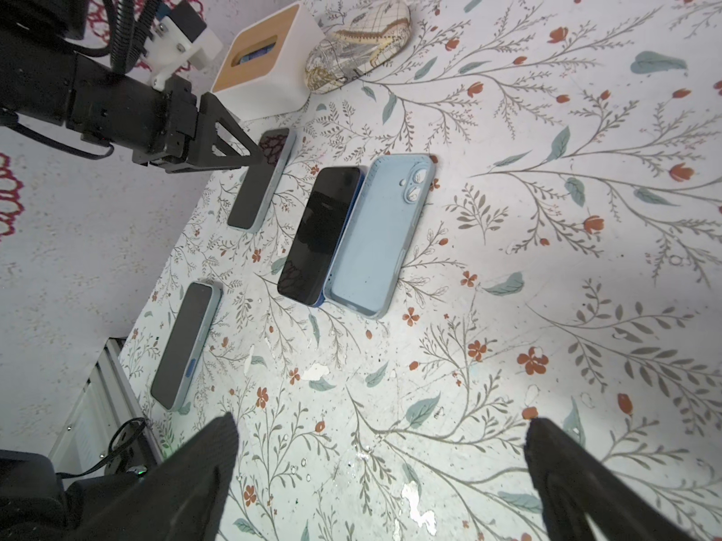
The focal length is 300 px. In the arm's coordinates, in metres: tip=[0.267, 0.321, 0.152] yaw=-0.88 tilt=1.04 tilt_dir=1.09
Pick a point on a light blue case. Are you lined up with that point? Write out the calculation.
Light blue case: at (387, 209)
Spot straight below the gripper: (493, 427)
Gap right in the image ≈ -0.069 m
Gap up in the image ≈ 0.177 m
Image right, in the arm's axes = (cos(yaw), sin(yaw)) = (cos(-0.88), sin(-0.88)) = (0.637, -0.771)
Image up, in the arm's axes = (-sin(yaw), cos(yaw)) = (0.771, 0.637)
Move = gap right × image right + gap up × image up = -0.069 × (0.637, -0.771) + 0.177 × (0.771, 0.637) = (0.093, 0.166) m
Goal = tip + move = (0.267, 0.321) + (0.093, 0.166) = (0.360, 0.487) m
Length of the move = √(0.093² + 0.166²) = 0.190 m
Lined up (within 0.02 m)? 0.190 ≥ 0.02, so no
